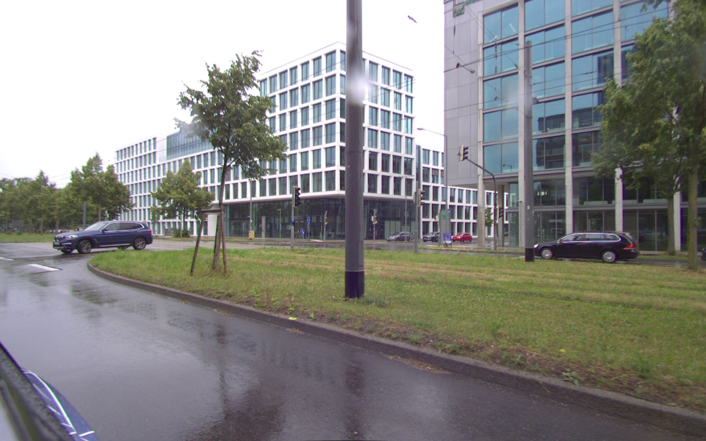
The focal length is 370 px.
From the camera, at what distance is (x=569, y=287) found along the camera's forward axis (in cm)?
875

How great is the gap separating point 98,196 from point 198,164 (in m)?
33.5

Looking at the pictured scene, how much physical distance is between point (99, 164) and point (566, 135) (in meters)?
53.8

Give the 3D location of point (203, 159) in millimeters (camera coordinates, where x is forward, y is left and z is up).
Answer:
(76547, 30019, 12114)

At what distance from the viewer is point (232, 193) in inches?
2734

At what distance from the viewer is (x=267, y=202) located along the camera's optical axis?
62231 millimetres

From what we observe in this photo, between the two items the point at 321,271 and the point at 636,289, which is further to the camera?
the point at 321,271

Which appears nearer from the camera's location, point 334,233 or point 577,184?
point 577,184

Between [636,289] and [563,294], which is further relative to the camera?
[636,289]

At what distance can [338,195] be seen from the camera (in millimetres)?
52356

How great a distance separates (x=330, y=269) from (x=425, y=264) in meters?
4.50

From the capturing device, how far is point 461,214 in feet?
256

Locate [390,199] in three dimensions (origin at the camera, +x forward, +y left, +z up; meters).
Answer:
(58.70, -6.89, 3.17)

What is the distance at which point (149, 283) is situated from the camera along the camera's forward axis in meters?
8.69

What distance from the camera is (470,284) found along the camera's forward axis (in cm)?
904

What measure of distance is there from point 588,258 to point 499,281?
10724 millimetres

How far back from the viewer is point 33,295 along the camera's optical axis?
8.28 metres

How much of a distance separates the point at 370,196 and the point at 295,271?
44569 mm

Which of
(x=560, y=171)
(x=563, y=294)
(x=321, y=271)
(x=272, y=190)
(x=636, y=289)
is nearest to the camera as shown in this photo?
(x=563, y=294)

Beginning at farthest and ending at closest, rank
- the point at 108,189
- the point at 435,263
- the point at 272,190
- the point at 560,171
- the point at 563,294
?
the point at 272,190, the point at 108,189, the point at 560,171, the point at 435,263, the point at 563,294

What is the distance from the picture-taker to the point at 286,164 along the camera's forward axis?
8.78 metres

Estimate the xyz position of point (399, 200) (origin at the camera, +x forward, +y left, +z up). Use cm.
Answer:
(5993, -857, 306)

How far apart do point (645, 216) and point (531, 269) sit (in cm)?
2725
